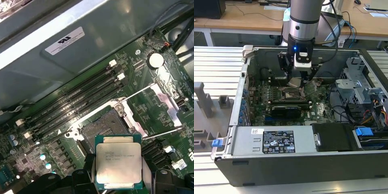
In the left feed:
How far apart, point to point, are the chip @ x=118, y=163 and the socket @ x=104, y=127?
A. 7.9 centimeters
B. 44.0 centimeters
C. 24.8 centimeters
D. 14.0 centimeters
A. 7.9 centimeters
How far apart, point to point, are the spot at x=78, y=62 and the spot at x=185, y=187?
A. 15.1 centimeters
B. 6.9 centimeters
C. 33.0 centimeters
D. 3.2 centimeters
A. 15.1 centimeters
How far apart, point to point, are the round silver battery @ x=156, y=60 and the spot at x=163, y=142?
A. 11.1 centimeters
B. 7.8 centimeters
A. 11.1 centimeters
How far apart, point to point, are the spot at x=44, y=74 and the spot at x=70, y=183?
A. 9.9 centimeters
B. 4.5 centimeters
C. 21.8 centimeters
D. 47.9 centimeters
A. 9.9 centimeters
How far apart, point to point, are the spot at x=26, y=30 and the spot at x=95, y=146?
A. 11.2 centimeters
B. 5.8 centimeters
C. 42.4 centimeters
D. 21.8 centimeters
A. 11.2 centimeters
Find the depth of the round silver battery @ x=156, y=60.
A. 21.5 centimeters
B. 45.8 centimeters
A. 21.5 centimeters
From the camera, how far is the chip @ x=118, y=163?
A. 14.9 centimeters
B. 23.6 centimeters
A. 14.9 centimeters
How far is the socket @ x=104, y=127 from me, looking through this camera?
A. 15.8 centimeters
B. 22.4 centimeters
B. 22.4 centimeters
